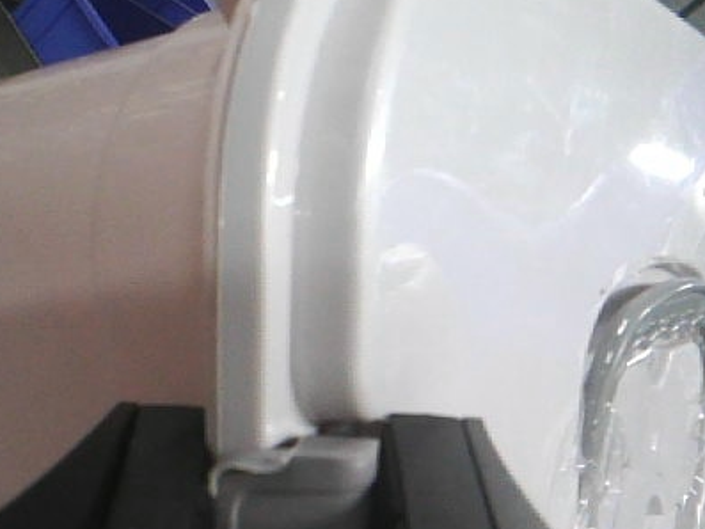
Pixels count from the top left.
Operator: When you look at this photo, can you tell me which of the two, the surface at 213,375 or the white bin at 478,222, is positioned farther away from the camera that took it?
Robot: The white bin at 478,222.
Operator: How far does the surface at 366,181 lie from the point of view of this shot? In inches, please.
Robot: 4.6 in.
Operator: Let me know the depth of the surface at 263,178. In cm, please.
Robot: 11.2 cm.
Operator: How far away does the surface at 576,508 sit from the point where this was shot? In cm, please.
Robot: 18.3 cm.
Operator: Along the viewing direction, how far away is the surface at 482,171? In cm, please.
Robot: 13.5 cm.
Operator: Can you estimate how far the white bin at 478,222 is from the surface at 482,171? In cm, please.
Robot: 0.8 cm.
